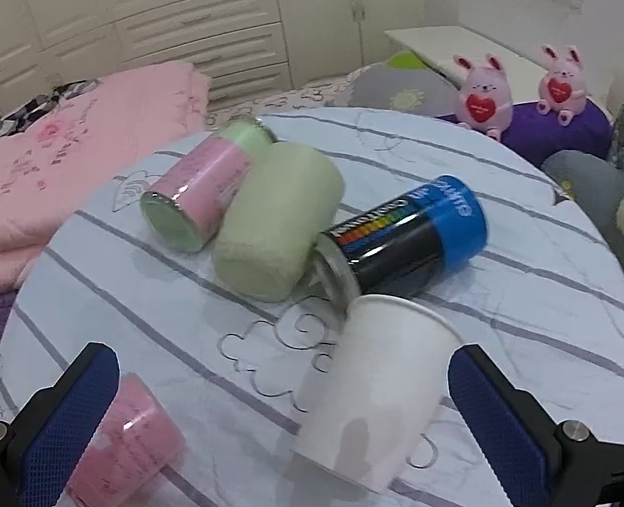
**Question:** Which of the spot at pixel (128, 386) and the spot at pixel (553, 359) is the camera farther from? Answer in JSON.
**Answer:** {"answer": "spot at pixel (553, 359)"}

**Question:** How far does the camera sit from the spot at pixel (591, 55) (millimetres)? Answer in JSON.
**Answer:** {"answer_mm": 888}

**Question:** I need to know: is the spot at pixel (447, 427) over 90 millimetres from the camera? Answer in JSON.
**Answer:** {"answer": true}

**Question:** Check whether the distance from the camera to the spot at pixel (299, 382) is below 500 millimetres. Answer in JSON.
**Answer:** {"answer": true}

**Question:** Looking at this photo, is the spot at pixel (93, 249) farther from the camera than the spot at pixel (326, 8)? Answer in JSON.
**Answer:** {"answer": false}

